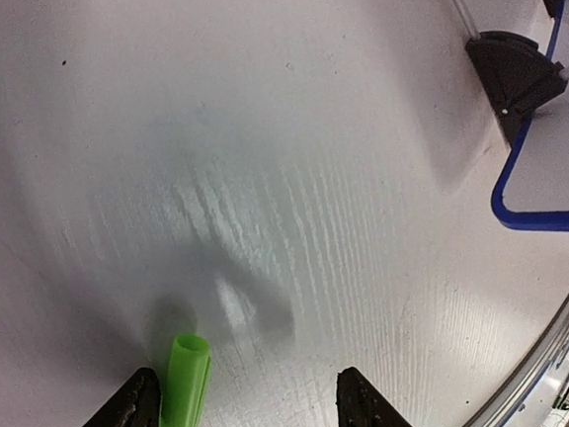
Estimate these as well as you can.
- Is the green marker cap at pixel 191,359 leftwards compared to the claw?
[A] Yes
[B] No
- [A]
